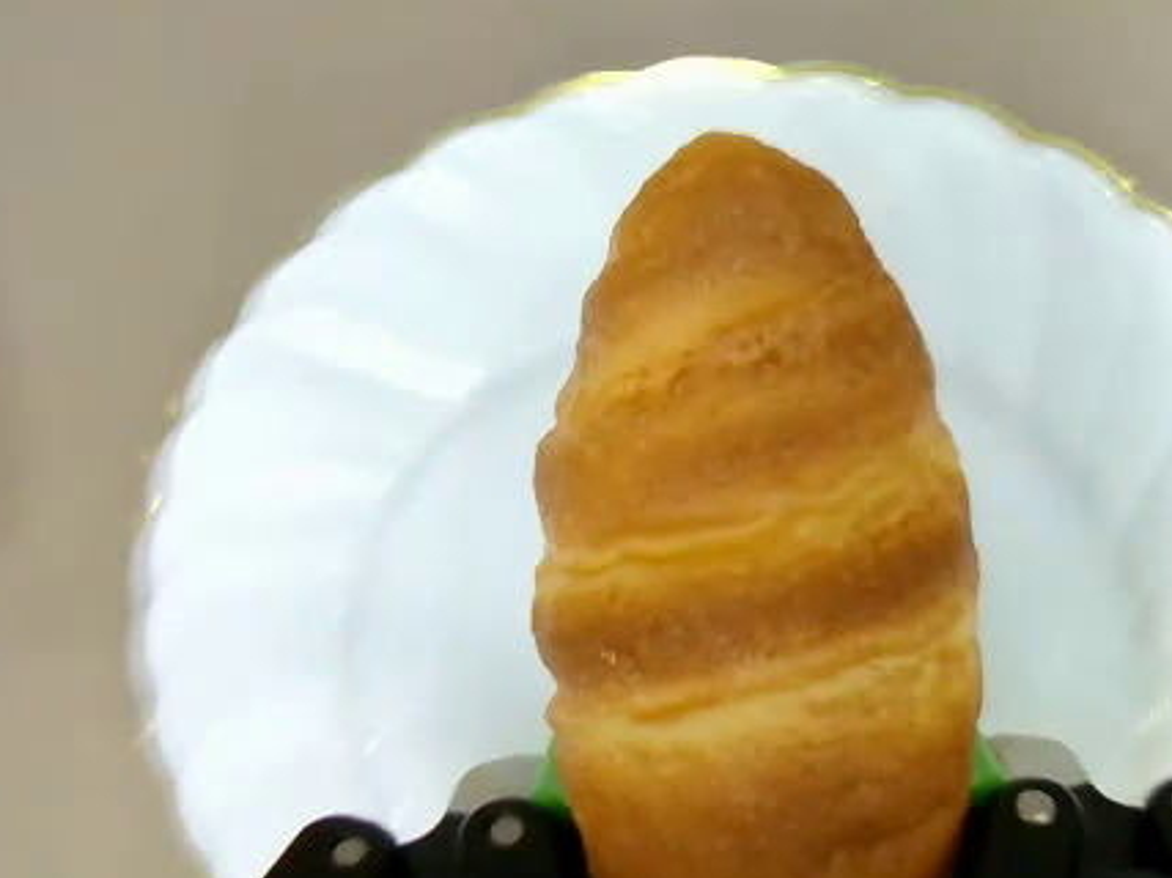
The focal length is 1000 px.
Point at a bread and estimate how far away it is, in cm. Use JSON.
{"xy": [758, 577], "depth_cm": 10.2}
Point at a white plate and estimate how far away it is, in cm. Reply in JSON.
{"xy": [344, 541], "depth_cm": 14.6}
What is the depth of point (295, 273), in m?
0.137
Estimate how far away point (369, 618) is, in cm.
14.9
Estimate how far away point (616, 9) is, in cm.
14.2
